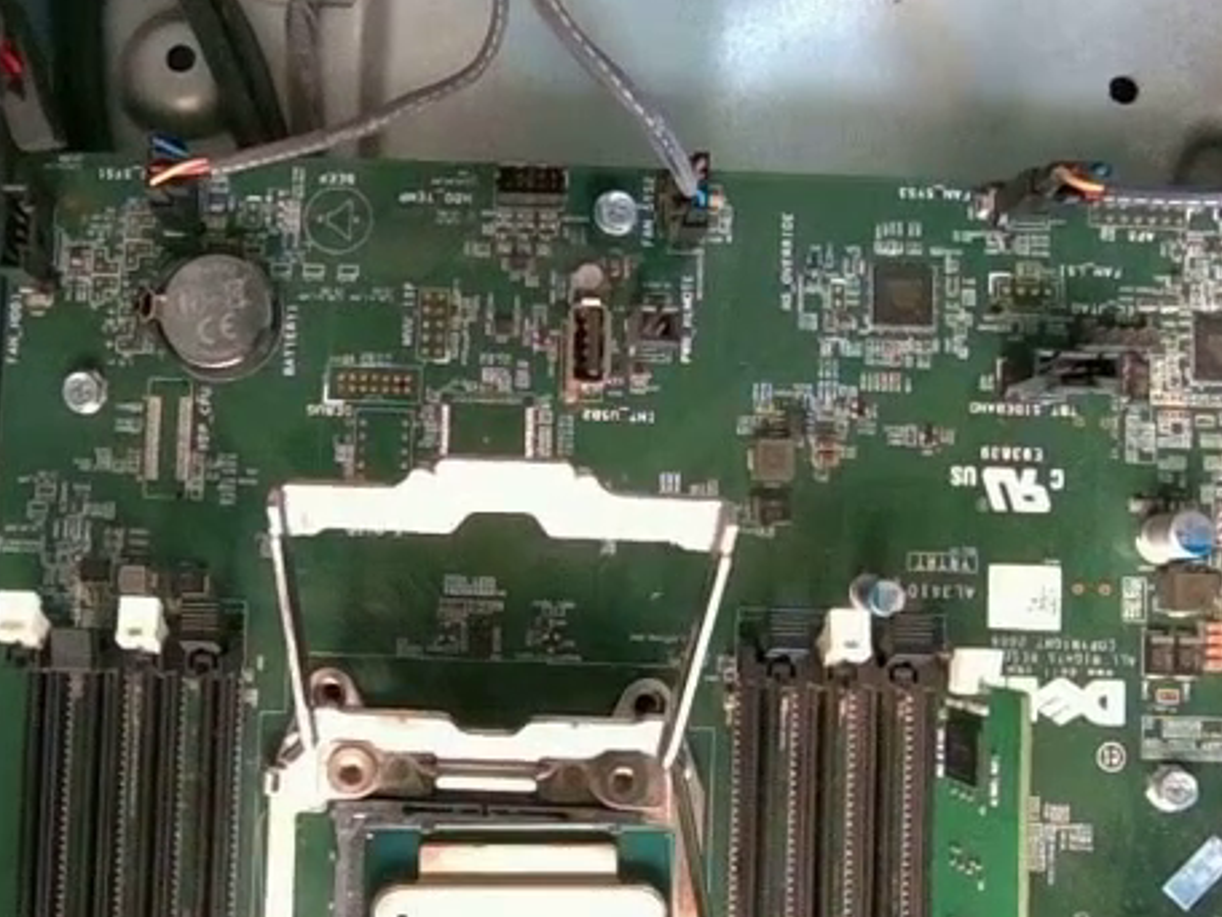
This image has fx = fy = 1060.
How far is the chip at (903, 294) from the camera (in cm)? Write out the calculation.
Physical size: about 1.2 cm
Opposite edges: (903, 261), (903, 328)
Size in the image = 328 - 261 = 67 px
Depth = focal length * physical size / size in the image = 1060 * 1.2 / 67 = 19.0 cm
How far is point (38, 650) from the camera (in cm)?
17.4
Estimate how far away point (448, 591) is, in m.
0.188
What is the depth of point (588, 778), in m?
0.179
